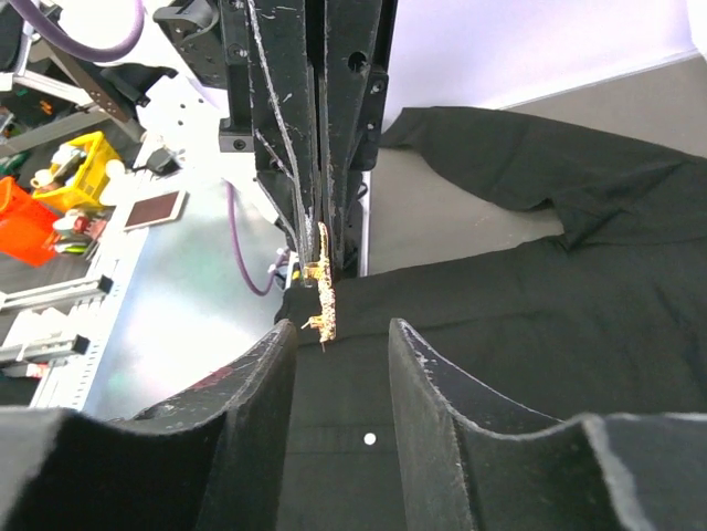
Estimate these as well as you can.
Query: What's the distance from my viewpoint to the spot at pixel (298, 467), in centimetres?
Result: 49.0 cm.
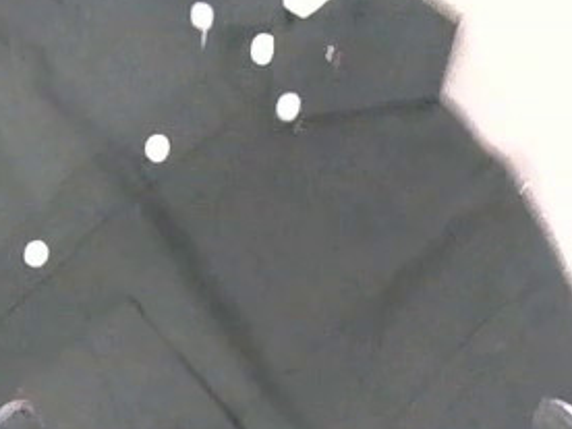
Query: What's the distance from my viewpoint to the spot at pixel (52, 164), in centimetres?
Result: 45.2 cm.
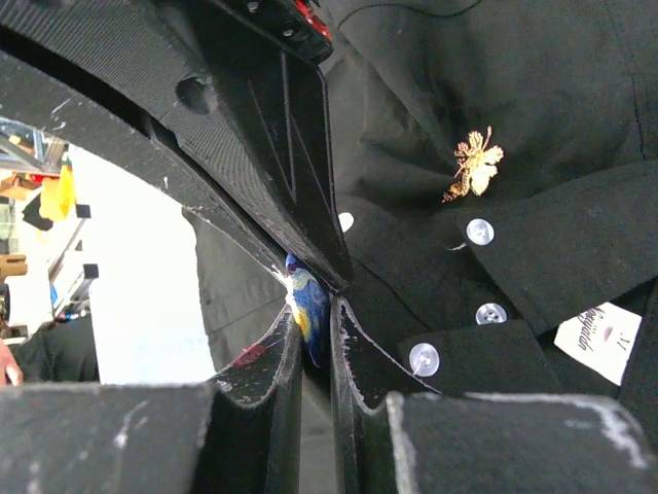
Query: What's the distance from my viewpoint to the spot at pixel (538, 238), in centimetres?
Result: 16.1 cm.
